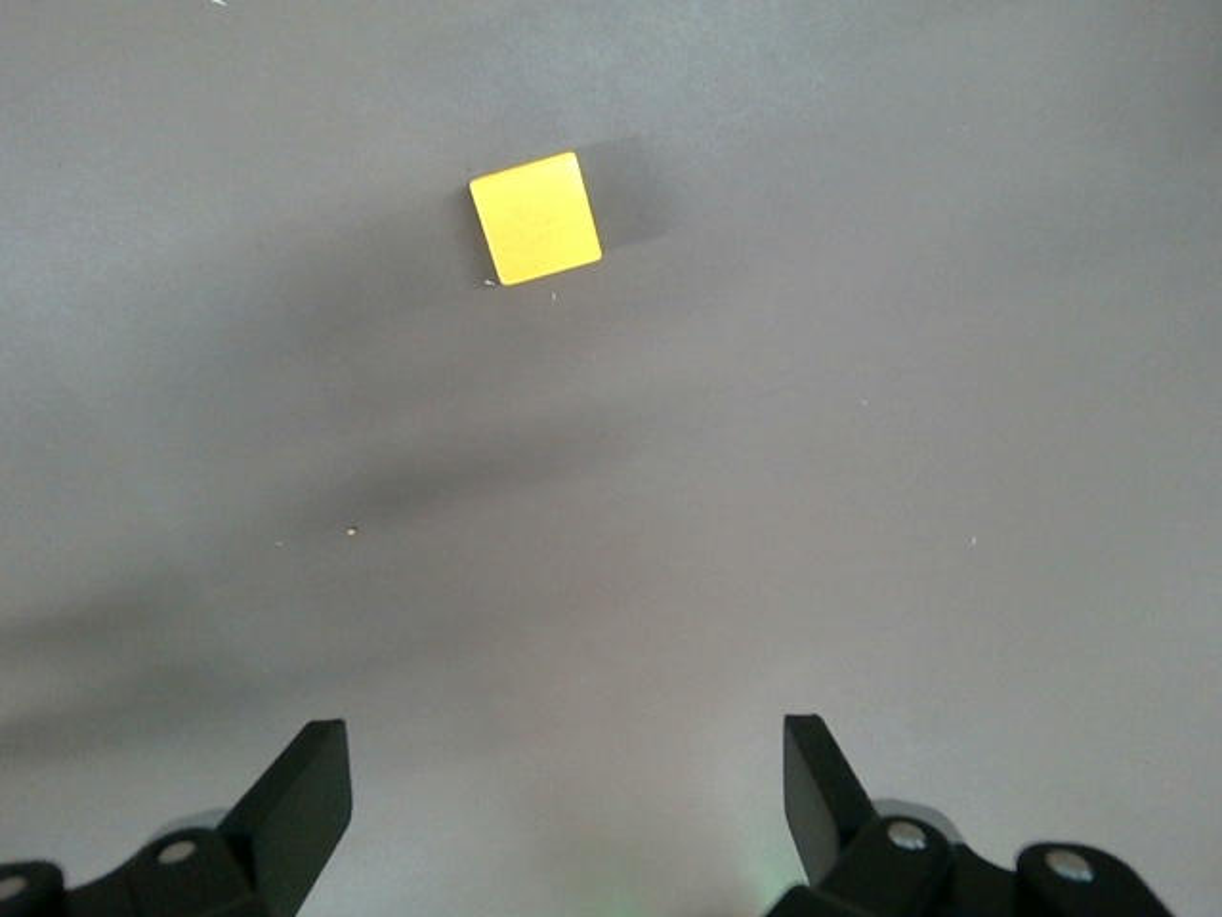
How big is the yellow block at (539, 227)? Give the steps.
Actual size ≈ 4.9 cm
Endpoints: (521, 165), (552, 271)
Apparent size = sqrt((552 - 521)^2 + (271 - 165)^2) = 110 px
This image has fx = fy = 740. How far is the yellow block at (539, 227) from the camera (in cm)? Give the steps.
Distance = focal length * actual size / apparent size = 740 * 4.9 / 110 = 33.0 cm
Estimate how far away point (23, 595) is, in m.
0.452
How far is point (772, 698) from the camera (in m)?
0.520
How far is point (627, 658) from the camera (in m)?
0.499
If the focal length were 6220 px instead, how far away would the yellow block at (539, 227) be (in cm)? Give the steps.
Distance = focal length * actual size / apparent size = 6220 * 4.9 / 110 = 277.1 cm
